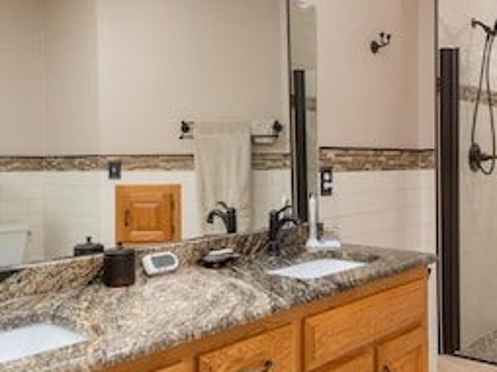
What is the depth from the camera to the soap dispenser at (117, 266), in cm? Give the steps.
Opposite edges: (119, 245), (119, 287)
Actual size parallel to the image plane ≈ 12.4 cm
Size in the image = 287 - 245 = 42 px
Focal length ≈ 560 px
Distance from the camera = focal length × actual size / size in the image = 560 × 12.4 / 42 = 165.3 cm
